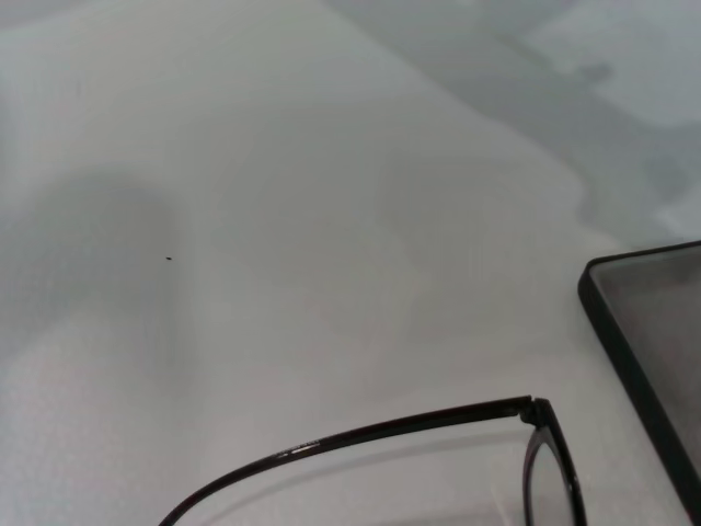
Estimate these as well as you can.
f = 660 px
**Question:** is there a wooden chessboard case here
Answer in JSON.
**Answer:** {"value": false}

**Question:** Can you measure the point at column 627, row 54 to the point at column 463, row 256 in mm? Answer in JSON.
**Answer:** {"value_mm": 186}

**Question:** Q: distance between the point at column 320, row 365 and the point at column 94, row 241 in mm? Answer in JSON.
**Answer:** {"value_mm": 117}

